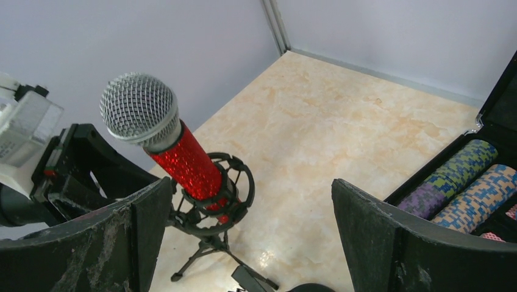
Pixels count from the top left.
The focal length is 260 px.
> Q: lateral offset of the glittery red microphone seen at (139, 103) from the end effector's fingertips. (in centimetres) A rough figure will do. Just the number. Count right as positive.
-8
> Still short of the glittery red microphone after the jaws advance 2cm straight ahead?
yes
